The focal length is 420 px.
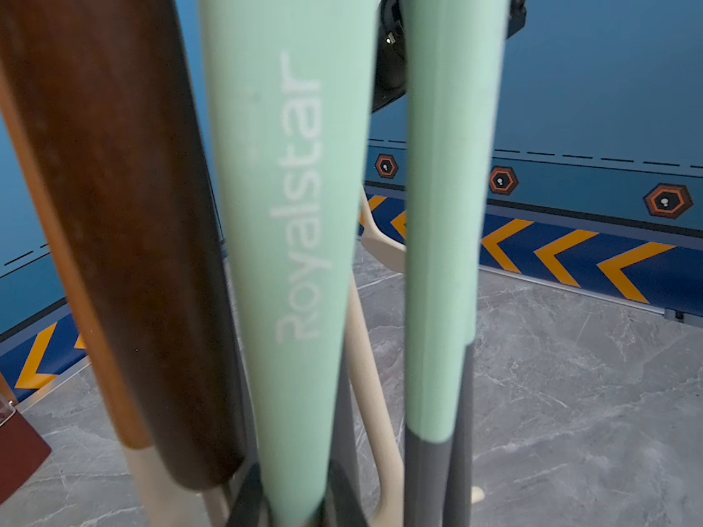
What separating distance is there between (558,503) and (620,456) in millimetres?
81

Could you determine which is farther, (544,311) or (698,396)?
(544,311)

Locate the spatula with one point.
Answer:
[288, 203]

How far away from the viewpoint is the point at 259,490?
7.8 cm

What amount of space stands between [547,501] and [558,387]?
130 millimetres

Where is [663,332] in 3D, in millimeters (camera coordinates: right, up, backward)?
(363, -74, -551)

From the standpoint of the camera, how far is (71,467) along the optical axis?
0.416 metres

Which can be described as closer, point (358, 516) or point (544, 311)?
point (358, 516)

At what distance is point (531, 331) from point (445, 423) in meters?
0.522

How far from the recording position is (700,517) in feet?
1.243

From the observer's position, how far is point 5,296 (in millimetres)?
473

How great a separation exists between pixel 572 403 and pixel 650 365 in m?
0.110

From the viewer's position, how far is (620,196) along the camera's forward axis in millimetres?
615

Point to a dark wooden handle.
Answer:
[94, 172]

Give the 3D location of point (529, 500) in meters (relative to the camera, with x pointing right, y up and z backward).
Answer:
(0.149, -0.190, -0.389)

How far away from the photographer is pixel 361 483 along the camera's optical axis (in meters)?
0.398

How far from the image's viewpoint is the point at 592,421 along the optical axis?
1.486ft

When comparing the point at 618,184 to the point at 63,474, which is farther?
the point at 618,184

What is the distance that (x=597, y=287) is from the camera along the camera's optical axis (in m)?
0.678
